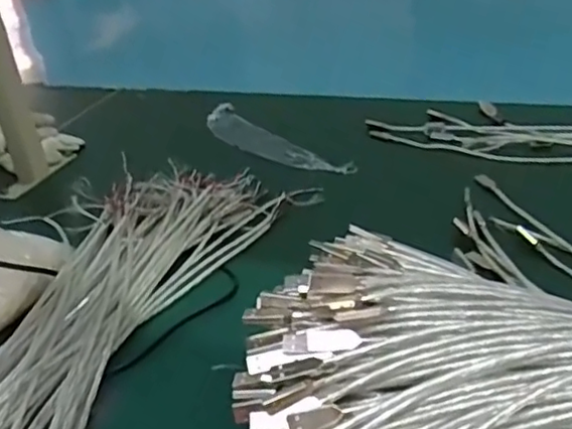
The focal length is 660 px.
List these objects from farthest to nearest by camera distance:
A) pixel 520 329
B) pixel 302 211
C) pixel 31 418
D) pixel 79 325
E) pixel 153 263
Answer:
pixel 302 211
pixel 153 263
pixel 79 325
pixel 31 418
pixel 520 329

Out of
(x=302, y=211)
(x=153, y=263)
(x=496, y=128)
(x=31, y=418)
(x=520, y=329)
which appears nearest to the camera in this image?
(x=520, y=329)

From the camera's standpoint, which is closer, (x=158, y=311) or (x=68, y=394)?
(x=68, y=394)

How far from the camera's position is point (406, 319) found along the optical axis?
0.391 m

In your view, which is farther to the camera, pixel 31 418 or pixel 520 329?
pixel 31 418

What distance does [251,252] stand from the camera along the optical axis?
65.7 cm

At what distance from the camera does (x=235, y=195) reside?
2.390ft

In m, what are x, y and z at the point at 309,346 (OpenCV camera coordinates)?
(0.014, 0.078, 0.384)

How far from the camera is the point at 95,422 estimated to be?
1.568 ft

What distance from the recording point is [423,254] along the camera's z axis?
50.8 centimetres

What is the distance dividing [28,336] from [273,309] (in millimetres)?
229

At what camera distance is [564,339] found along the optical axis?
362 mm

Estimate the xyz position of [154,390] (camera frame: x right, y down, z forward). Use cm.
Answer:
(-10.4, 13.9, 51.9)

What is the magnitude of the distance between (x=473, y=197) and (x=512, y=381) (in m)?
0.357

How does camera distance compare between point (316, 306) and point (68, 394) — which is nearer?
point (316, 306)

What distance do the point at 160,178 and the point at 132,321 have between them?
22.8cm

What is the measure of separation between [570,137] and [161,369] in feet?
1.847

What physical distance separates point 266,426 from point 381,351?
0.257ft

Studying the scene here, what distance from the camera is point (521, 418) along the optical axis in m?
0.336

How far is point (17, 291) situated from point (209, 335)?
172 mm

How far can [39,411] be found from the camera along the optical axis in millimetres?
479

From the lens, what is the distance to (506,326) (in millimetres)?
378

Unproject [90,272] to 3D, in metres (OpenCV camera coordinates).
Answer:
(-0.180, 0.053, 0.603)
